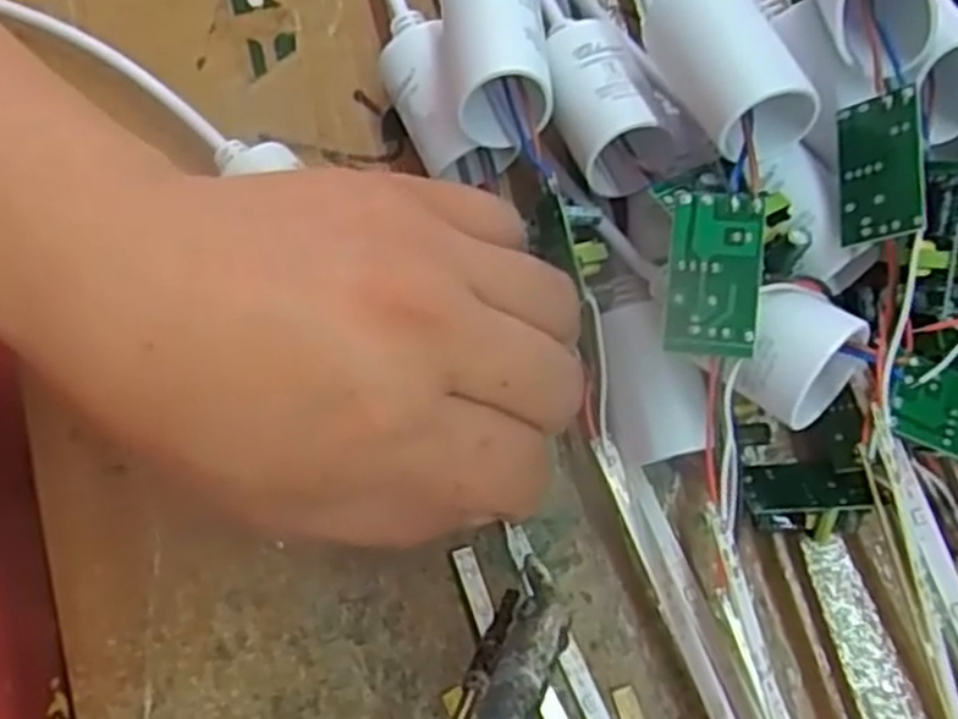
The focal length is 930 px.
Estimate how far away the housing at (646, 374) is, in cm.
26.3
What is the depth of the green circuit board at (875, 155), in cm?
21.9
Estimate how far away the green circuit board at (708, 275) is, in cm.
21.9
